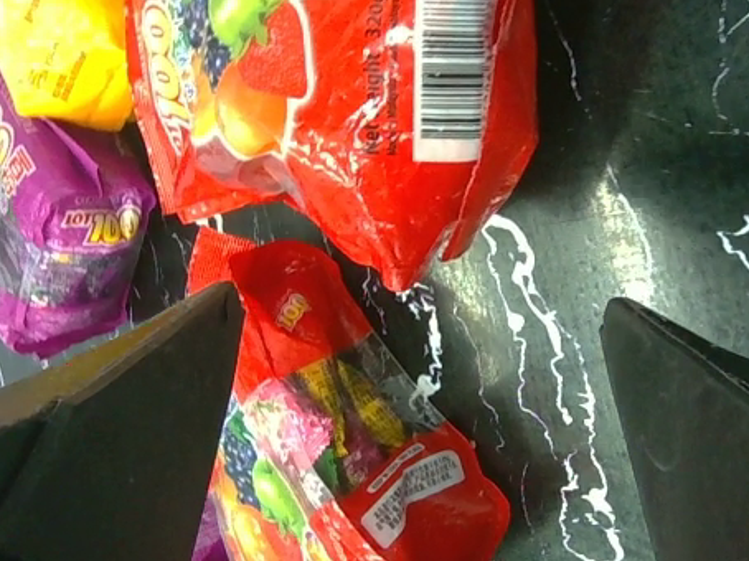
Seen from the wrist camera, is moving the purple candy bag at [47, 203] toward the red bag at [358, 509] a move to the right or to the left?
right

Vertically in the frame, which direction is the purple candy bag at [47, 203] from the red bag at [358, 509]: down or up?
up

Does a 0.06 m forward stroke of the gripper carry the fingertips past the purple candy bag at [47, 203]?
no

